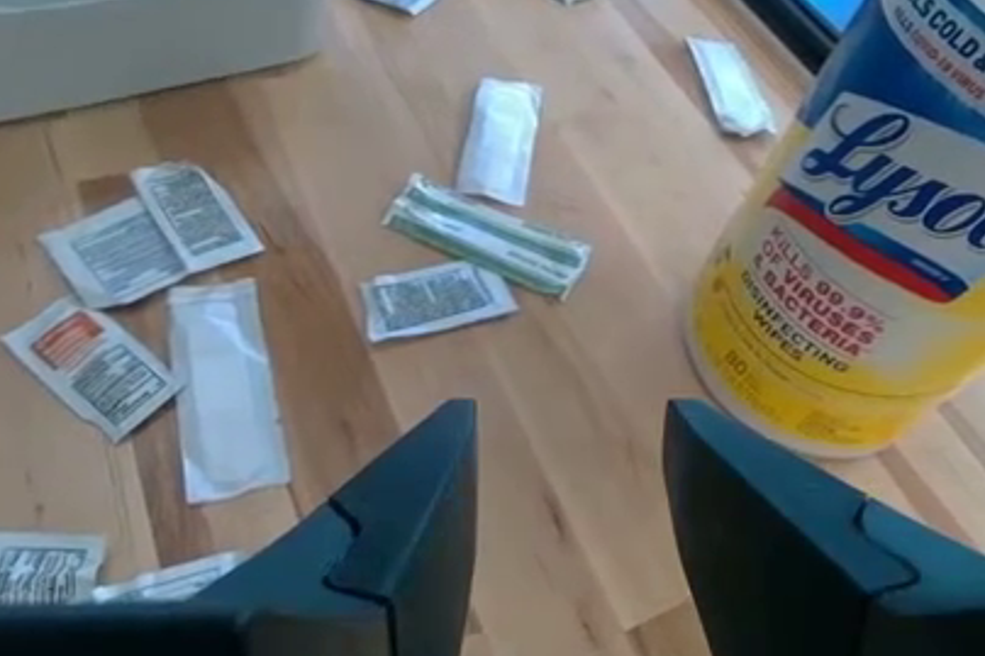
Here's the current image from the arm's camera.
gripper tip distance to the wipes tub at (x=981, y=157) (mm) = 151
